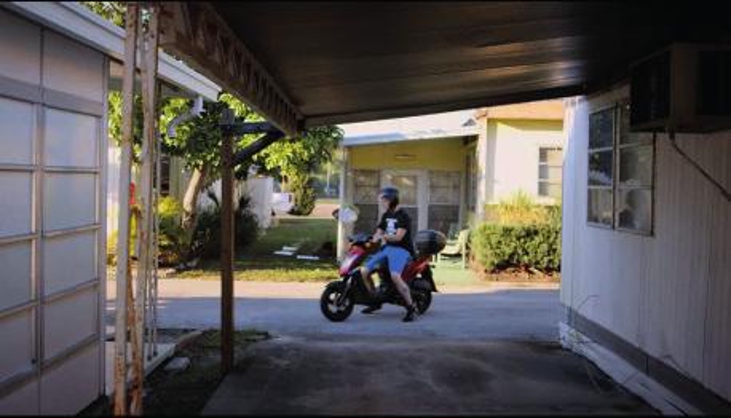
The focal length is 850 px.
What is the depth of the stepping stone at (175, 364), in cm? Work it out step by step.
Endpoints: (165, 365), (189, 364)
Physical size ≈ 23.1 cm
Size in pixels = √((189 - 165)² + (365 - 364)²) = 24 px
Distance = focal length × physical size / size in pixels = 850 × 23.1 / 24 = 818.1 cm
